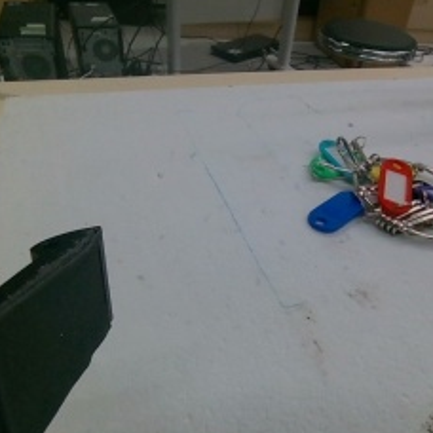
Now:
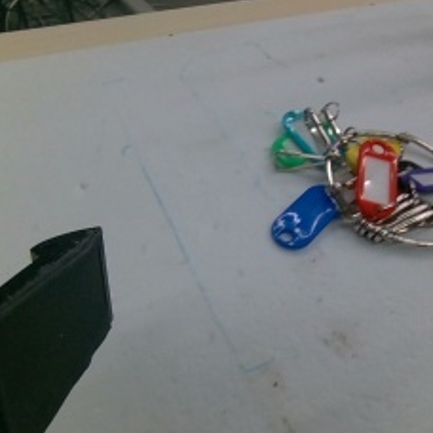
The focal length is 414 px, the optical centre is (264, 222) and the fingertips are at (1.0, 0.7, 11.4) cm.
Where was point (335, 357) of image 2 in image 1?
[357, 306]
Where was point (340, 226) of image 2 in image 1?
[364, 221]
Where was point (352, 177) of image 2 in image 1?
[375, 184]
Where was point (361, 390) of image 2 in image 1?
[379, 330]
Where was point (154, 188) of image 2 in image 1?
[215, 182]
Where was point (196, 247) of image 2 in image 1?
[247, 223]
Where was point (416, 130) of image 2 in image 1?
[429, 162]
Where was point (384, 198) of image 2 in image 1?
[401, 198]
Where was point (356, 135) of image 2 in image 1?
[379, 160]
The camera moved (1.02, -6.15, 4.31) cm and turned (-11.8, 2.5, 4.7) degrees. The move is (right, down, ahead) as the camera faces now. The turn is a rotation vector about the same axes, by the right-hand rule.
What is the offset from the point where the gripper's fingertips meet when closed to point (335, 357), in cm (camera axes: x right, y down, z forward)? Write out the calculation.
In image 1: (357, 306)
Lens distortion: small
With the camera's turn undone = (357, 306) rotated by (11.8, -2.5, -4.7) degrees = (340, 212)
Parallax in y = 212 − 357 = -145 px
Pixels from centre = 212 − 222 = -10 px
Depth = (focal length × move down − pixels from centre × move ahead) ÷ parallax = (414 × (-6.15) − (-10) × 4.31) ÷ (-145) = (-2546.1 − (-43.1)) ÷ (-145) = -2503 ÷ (-145) = 17.3 cm
Right of the camera = (x − centre x) × depth ÷ focal length = (335 − 264) × 17.3 ÷ 414 = 3.0 cm
Down from the camera = (y − centre y) × depth ÷ focal length = (357 − 222) × 17.3 ÷ 414 = 5.6 cm
From the fingertips = (right, down, depth) − fingertips = (3.0, 5.6, 17.3) − (1.0, 0.7, 11.4) = (2.0, 4.9, 5.9) cm
Is that point where the fingertips would close? no
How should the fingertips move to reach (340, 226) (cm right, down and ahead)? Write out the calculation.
In image 1: (364, 221)
Lens distortion: small
With the camera's turn undone = (364, 221) rotated by (11.8, -2.5, -4.7) degrees = (343, 127)
Parallax in y = 127 − 226 = -99 px
Pixels from centre = 127 − 222 = -95 px
Depth = (focal length × move down − pixels from centre × move ahead) ÷ parallax = (414 × (-6.15) − (-95) × 4.31) ÷ (-99) = (-2546.1 − (-409.45)) ÷ (-99) = -2136.65 ÷ (-99) = 21.6 cm
Right of the camera = (x − centre x) × depth ÷ focal length = (340 − 264) × 21.6 ÷ 414 = 4.0 cm
Down from the camera = (y − centre y) × depth ÷ focal length = (226 − 222) × 21.6 ÷ 414 = 0.2 cm
From the fingertips = (right, down, depth) − fingertips = (4.0, 0.2, 21.6) − (1.0, 0.7, 11.4) = (3.0, -0.5, 10.2) cm
Is that point where the fingertips would close? no
